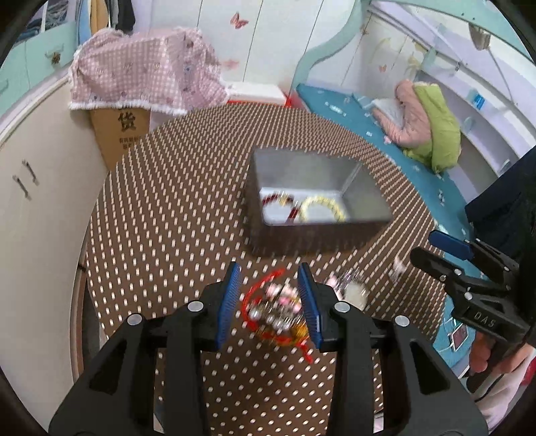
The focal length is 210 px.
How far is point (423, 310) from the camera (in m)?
0.203
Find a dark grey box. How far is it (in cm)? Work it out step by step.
Position in the image: (300, 174)
Opposite edges: (316, 153), (320, 251)
Span in the image = sqrt((320 - 316)^2 + (251 - 153)^2) = 98 px
Physical span: about 11.0 cm
Distance from the camera = focal length * physical span / span in the image = 210 * 11.0 / 98 = 23.6 cm
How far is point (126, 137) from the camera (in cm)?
79.6
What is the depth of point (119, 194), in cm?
21.6
